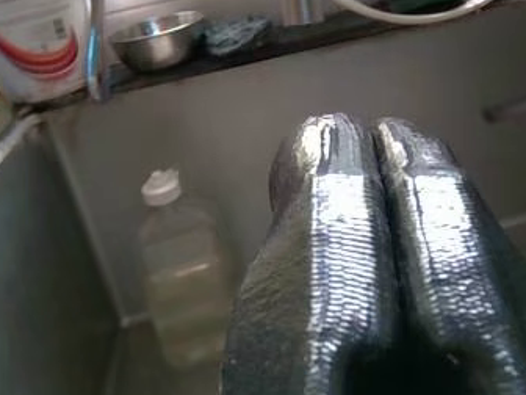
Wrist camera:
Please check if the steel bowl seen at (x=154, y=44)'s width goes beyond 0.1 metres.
nope
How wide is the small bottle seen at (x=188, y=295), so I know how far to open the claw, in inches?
2.5 inches
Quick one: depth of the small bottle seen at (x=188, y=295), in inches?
20.1 inches
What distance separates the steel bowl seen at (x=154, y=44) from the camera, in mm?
513 millimetres
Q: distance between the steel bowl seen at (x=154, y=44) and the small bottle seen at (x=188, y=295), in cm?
20.9 centimetres
